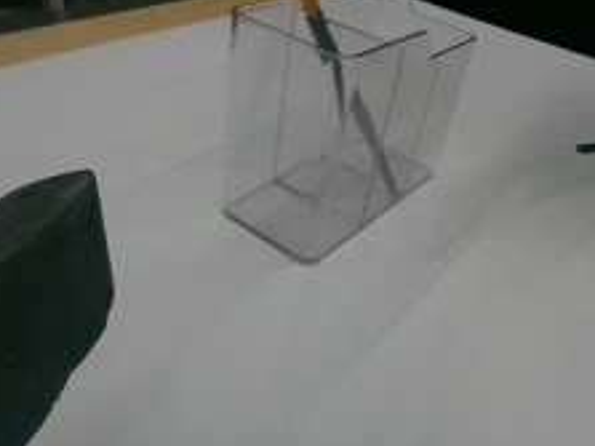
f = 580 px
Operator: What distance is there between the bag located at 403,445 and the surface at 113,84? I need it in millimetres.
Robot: The camera can't see the bag from here.
Operator: Find the holder. Give the pixel, then the depth in millimetres.
Robot: 340,121, 227 millimetres
